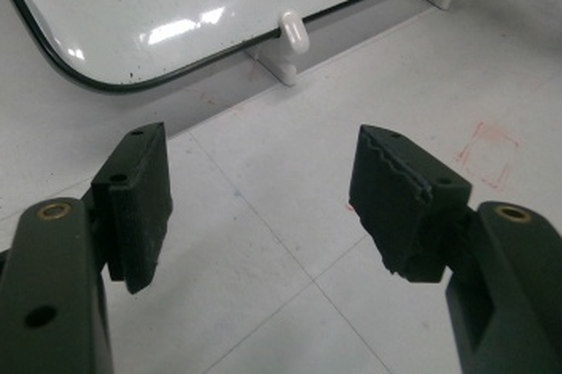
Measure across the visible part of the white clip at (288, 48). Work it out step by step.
Physical span ≈ 3.2 cm
Edge pixels: (271, 72), (304, 27)
Span in pixels = √((304 - 271)² + (72 - 27)²) = 56 px
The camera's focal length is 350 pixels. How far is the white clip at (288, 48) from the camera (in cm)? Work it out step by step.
Distance from the camera = focal length × physical span / span in pixels = 350 × 3.2 / 56 = 20.0 cm
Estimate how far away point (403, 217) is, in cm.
8.4
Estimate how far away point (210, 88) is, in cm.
19.3
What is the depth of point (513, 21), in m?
0.28
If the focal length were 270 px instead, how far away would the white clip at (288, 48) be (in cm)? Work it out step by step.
Distance from the camera = focal length × physical span / span in pixels = 270 × 3.2 / 56 = 15.4 cm
